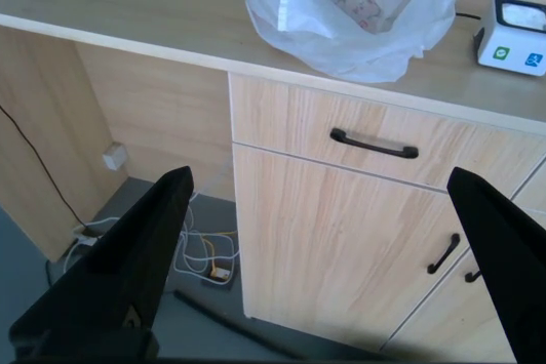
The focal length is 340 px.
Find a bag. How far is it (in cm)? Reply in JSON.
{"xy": [354, 37], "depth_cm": 37.9}
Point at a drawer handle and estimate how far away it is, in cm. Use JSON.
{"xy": [408, 153], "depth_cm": 49.0}
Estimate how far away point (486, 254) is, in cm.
10.7
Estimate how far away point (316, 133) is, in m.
0.52
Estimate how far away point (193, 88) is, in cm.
108.8
